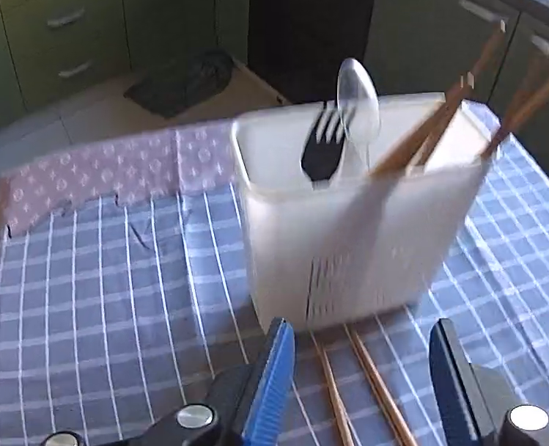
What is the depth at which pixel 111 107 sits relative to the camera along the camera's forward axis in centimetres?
175.9

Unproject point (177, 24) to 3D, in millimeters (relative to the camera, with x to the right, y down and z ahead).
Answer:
(-437, -825, 1753)

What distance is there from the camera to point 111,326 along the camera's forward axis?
0.33 metres

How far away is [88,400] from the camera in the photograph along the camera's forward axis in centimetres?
29.3

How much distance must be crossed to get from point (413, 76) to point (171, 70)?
119.2 cm

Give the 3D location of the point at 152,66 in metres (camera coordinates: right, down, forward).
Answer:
(-0.546, -0.664, 1.825)

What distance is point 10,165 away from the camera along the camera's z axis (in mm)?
1530

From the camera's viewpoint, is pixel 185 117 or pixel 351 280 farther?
pixel 185 117

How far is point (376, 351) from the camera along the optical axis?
32.0 cm

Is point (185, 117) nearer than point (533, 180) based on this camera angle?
No

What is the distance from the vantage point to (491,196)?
1.407 feet

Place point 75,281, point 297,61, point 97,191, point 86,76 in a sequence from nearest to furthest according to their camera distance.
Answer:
point 75,281, point 97,191, point 297,61, point 86,76

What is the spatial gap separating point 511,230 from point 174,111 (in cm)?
152.1

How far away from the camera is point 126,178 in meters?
0.44

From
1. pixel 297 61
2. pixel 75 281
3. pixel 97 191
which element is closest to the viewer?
pixel 75 281

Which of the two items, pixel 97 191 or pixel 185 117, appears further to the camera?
pixel 185 117

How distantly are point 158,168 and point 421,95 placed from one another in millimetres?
833

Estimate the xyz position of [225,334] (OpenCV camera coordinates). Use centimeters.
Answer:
(-3.8, 8.3, 33.1)

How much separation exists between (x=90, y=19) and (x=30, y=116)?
17.80 inches

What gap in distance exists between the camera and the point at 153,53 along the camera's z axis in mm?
1786

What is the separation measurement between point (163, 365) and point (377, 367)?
15.6 centimetres

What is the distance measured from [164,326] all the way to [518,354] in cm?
27.9

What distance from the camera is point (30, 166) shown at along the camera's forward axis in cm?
45.8
